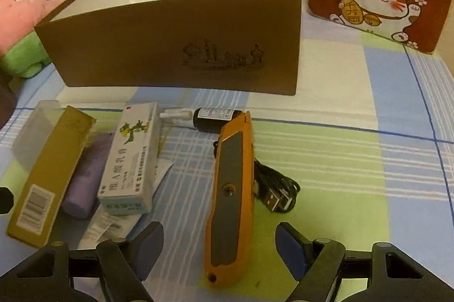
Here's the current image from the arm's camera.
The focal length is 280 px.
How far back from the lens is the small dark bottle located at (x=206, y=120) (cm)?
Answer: 26.8 cm
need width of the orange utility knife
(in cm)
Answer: 3.1 cm
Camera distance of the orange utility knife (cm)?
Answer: 19.2 cm
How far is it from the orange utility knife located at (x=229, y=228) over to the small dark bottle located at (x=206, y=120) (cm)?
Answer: 11.8 cm
